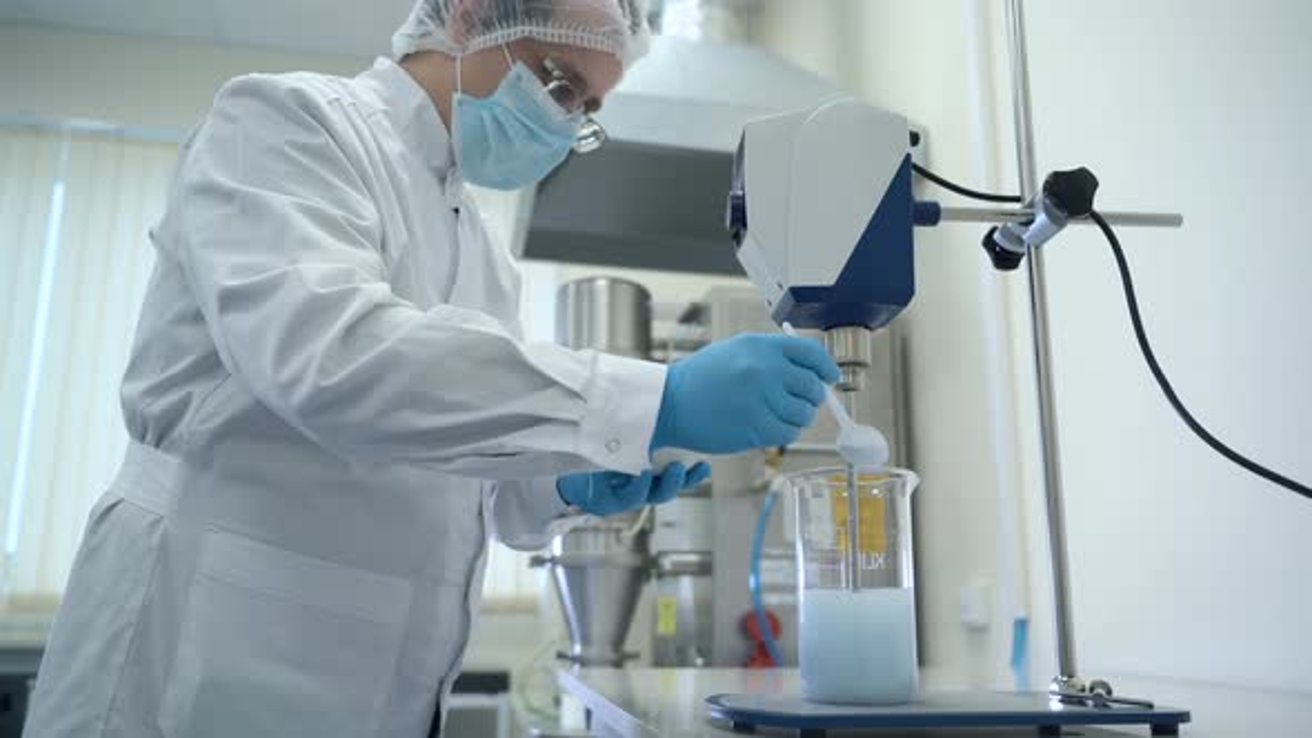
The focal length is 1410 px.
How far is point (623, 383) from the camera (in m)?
0.973
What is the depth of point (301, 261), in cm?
100.0
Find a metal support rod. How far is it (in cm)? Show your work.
Position in the image: (1075, 221)
Edge pixels: (941, 212), (1184, 221)
Apparent size = √((1184 - 941)² + (221 - 212)²) = 243 px
Real size ≈ 18.4 cm
Depth = focal length · real size / apparent size = 1410 · 18.4 / 243 = 106.8 cm
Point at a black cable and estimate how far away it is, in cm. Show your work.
Position in the image: (961, 190)
Edge pixels: (912, 167), (1019, 201)
Apparent size = √((1019 - 912)² + (201 - 167)²) = 112 px
Real size ≈ 9.1 cm
Depth = focal length · real size / apparent size = 1410 · 9.1 / 112 = 114.6 cm
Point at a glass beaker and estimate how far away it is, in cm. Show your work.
Position in the image: (857, 587)
Edge pixels: (846, 470), (861, 703)
Apparent size = √((861 - 846)² + (703 - 470)²) = 233 px
Real size ≈ 16.3 cm
Depth = focal length · real size / apparent size = 1410 · 16.3 / 233 = 98.6 cm
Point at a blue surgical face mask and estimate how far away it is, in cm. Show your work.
Position in the image: (510, 132)
Edge pixels: (456, 150), (579, 114)
Apparent size = √((579 - 456)² + (150 - 114)²) = 128 px
Real size ≈ 12.4 cm
Depth = focal length · real size / apparent size = 1410 · 12.4 / 128 = 136.6 cm
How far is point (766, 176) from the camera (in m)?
1.016
